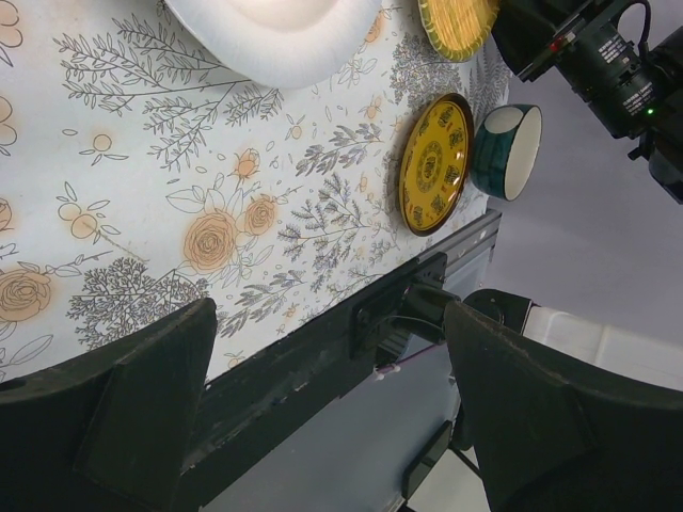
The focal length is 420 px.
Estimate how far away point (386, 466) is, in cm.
68.5
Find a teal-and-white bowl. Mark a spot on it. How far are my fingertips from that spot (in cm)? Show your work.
Where the fingertips would meet: at (329, 310), depth ≈ 14.9 cm
Teal-and-white bowl: at (508, 136), depth ≈ 46.2 cm
Ahead = object depth − fingertip depth = 46.2 − 14.9 = 31.3 cm
Right of the fingertips ≈ 19.6 cm
Down from the fingertips ≈ -15.6 cm
Total distance = √(ahead² + right² + down²) = √(31.3² + 19.6² + (-15.6)²) = 40.1 cm
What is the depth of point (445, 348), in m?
0.718
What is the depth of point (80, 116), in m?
0.189
